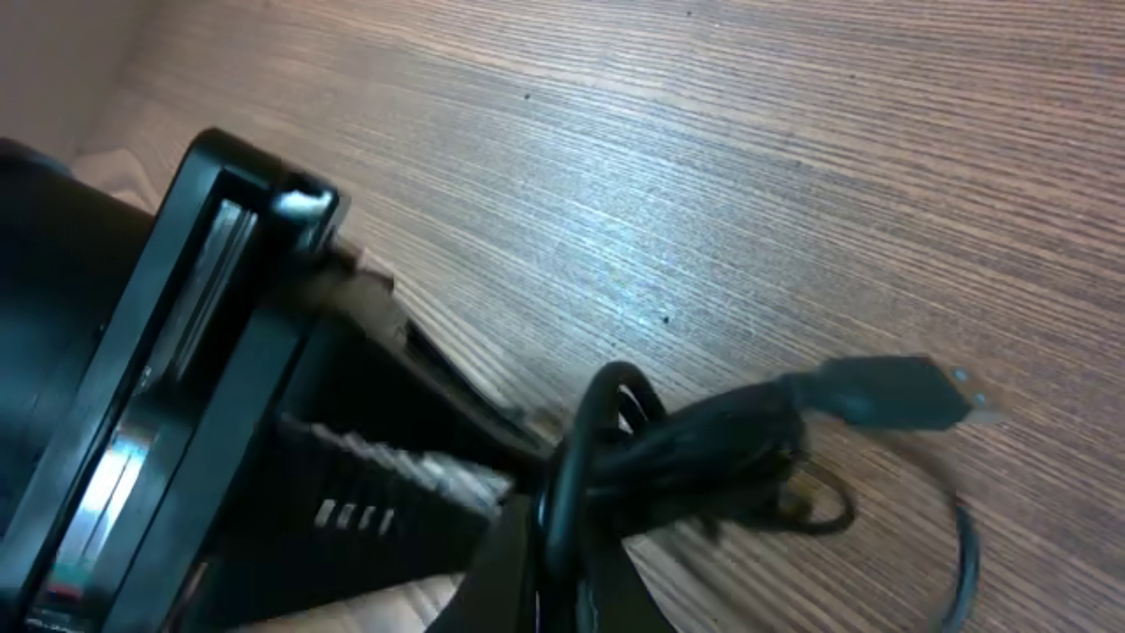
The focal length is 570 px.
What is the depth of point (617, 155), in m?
0.25
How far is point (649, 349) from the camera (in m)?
0.22
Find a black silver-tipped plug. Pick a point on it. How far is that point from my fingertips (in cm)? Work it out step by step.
Where the fingertips would meet: pixel (555, 524), depth ≈ 9.5 cm
Black silver-tipped plug: pixel (888, 391), depth ≈ 17.8 cm
Ahead = object depth - fingertip depth = 17.8 - 9.5 = 8.3 cm
Right of the fingertips ≈ 10.5 cm
Down from the fingertips ≈ -1.1 cm
Total distance = √(ahead² + right² + down²) = √(8.3² + 10.5² + (-1.1)²) = 13.4 cm
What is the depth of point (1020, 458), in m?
0.16
